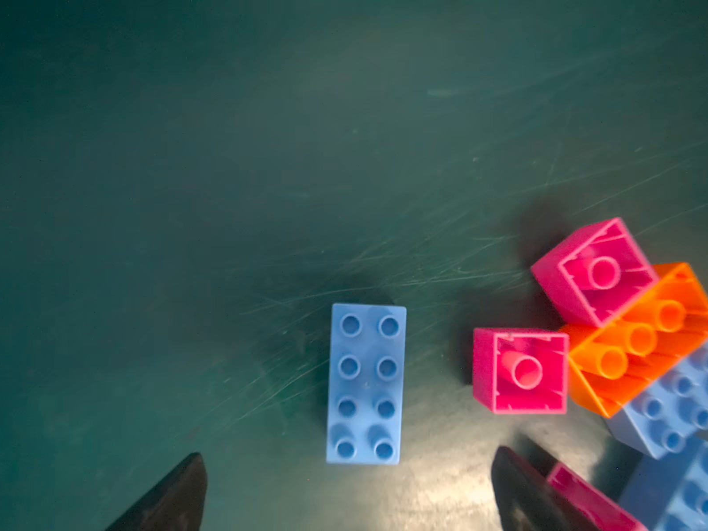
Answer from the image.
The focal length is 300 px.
In this gripper-camera view, which is farther from the fingertips: the blue brick near (368, 328) or the magenta brick near (586, 498)?
[1] the magenta brick
[2] the blue brick
[1]
The pink brick near (595, 273) vs. the lt-blue brick near (686, 469): which is farther from the gripper fingertips?
[1] the lt-blue brick
[2] the pink brick
[1]
